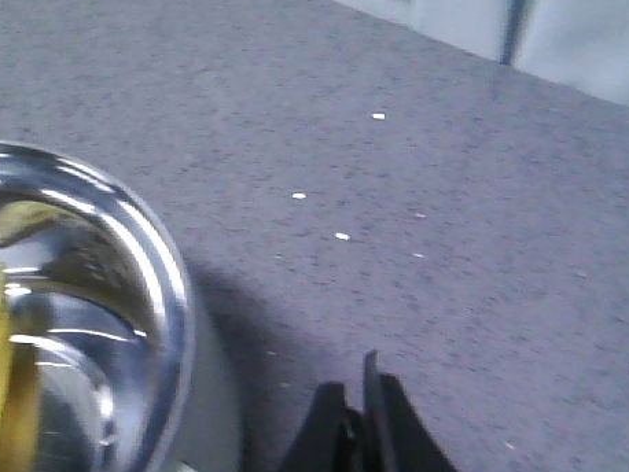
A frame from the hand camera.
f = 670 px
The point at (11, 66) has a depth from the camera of 0.552m.
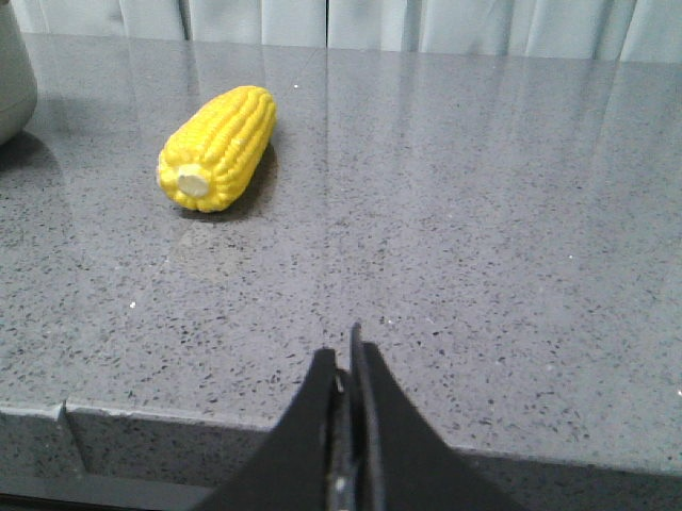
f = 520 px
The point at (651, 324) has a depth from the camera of 0.237m.
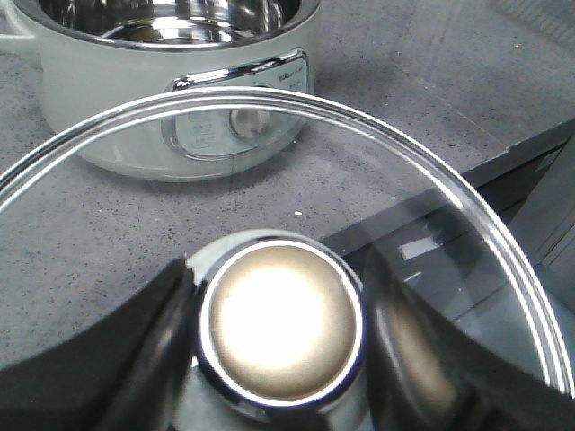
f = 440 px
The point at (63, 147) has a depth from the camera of 0.174m.
